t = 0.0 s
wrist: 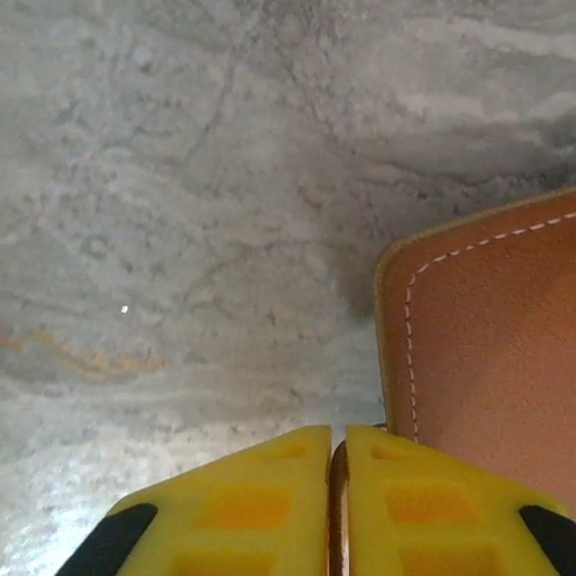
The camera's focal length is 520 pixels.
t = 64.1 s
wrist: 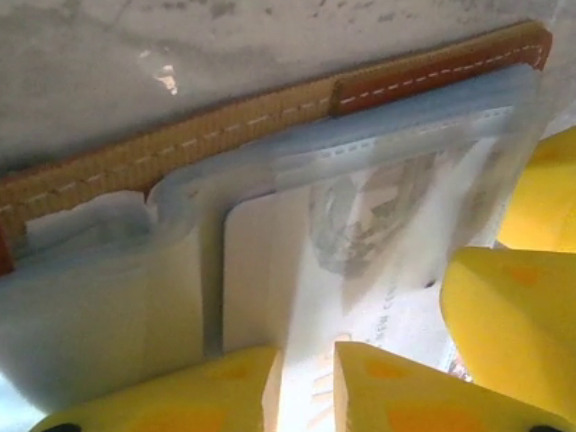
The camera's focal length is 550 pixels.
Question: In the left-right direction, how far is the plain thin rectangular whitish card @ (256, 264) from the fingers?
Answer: left 0.7 cm

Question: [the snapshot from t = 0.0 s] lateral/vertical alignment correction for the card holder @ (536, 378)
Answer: right 3.5 cm, up 1.3 cm

